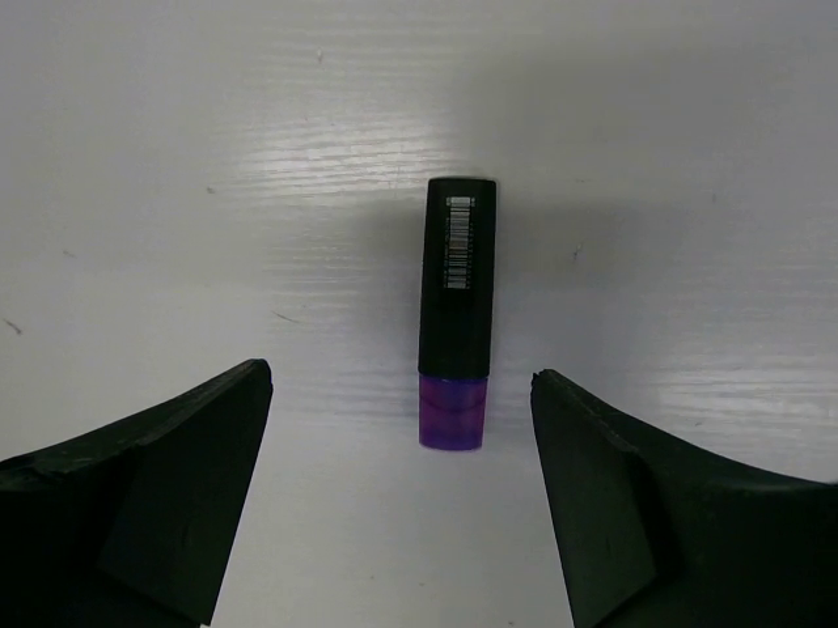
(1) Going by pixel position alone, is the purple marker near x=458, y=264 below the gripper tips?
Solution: No.
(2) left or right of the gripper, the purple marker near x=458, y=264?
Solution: Right!
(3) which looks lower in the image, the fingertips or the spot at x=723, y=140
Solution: The fingertips are lower in the image.
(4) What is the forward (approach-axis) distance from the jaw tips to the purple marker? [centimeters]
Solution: 4.9 cm along the approach axis.
